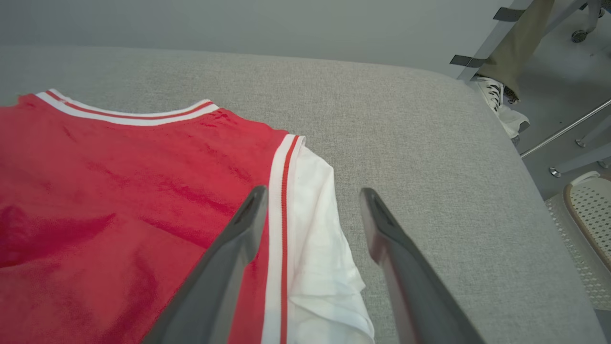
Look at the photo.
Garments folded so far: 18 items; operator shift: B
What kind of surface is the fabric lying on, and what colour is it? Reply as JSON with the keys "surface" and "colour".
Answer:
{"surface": "flat tabletop", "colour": "grey"}
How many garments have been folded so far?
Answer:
So far, 18 items have been folded.
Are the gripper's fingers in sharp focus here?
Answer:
No, the gripper's fingers look blurry.
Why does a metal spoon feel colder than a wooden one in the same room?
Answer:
Metal conducts heat away from your hand faster than wood does, so it feels colder.
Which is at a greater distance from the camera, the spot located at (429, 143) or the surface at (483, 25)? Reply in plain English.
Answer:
Between the spot located at (429, 143) and the surface at (483, 25), the more distant from the lens is the surface at (483, 25).
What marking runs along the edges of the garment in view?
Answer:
White bands with a red stripe
